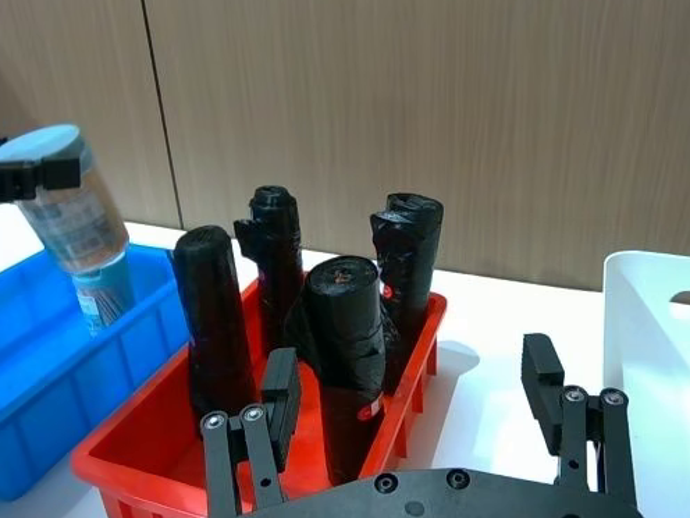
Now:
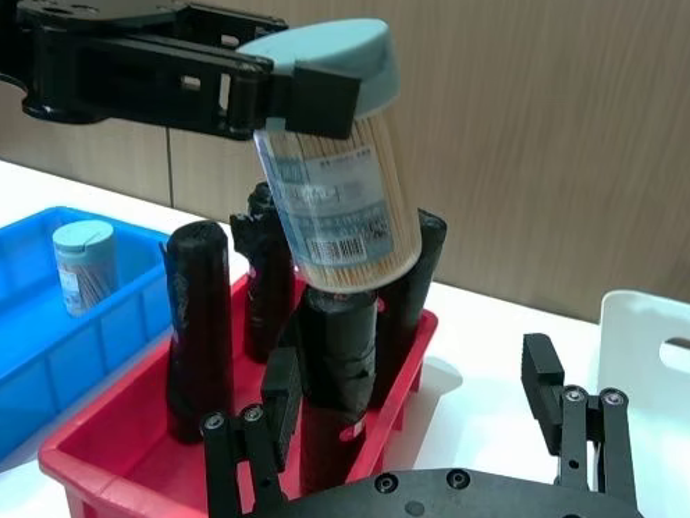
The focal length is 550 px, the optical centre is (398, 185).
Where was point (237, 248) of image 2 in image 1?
[244, 253]
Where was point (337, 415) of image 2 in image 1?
[352, 394]
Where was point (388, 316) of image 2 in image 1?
[397, 301]
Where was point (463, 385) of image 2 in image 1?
[481, 363]
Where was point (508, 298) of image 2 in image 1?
[518, 277]
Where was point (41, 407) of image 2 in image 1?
[72, 423]
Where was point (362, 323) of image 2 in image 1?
[366, 302]
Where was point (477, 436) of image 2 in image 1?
[499, 413]
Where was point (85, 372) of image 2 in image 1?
[111, 387]
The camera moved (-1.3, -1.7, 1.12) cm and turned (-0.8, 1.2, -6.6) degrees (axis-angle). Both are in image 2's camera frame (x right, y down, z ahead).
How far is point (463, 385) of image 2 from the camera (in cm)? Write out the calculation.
Same point in image 1: (481, 363)
Lens distortion: small
Without the rotation = (481, 363) rotated by (0.8, -1.2, 6.6) degrees = (449, 362)
Disparity in y = 362 - 385 = -23 px
Pixels from centre = 362 - 185 = 177 px
Depth = (focal length * move down - pixels from centre * move ahead) / disparity = (550 * (-1.7) - 177 * 1.12) / (-23) = (-935 - 198.24) / (-23) = -1133.24 / (-23) = 49.3 cm
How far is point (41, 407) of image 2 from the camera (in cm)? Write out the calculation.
Same point in image 1: (72, 423)
Lens distortion: small
Without the rotation = (72, 423) rotated by (0.8, -1.2, 6.6) degrees = (33, 377)
Disparity in y = 377 - 407 = -30 px
Pixels from centre = 377 - 185 = 192 px
Depth = (focal length * move down - pixels from centre * move ahead) / disparity = (550 * (-1.7) - 192 * 1.12) / (-30) = (-935 - 215.04) / (-30) = -1150.04 / (-30) = 38.3 cm
